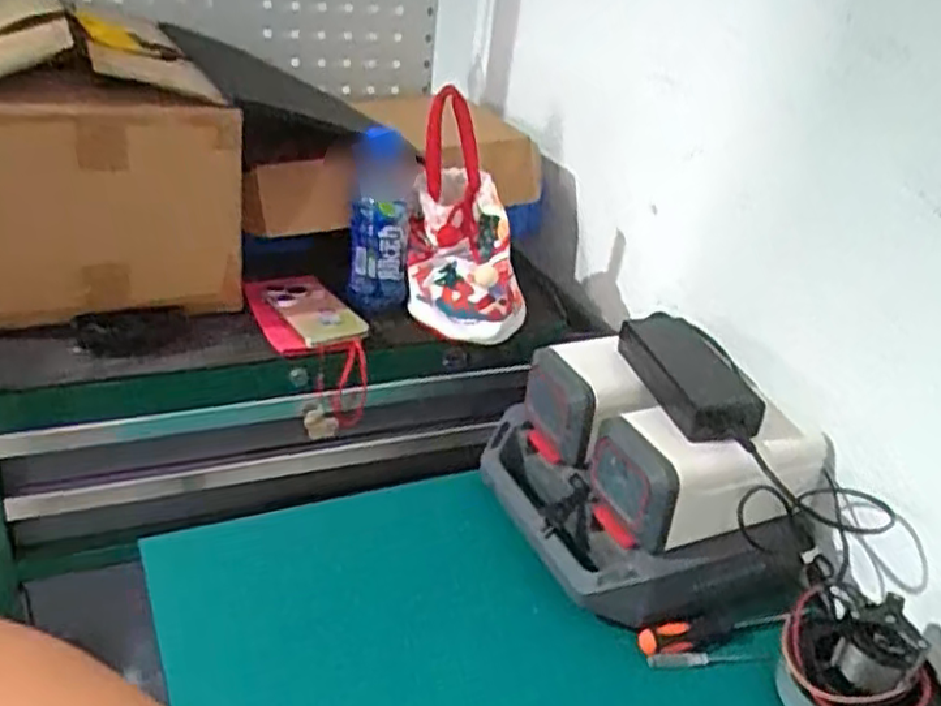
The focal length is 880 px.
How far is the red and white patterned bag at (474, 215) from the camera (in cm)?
99.4
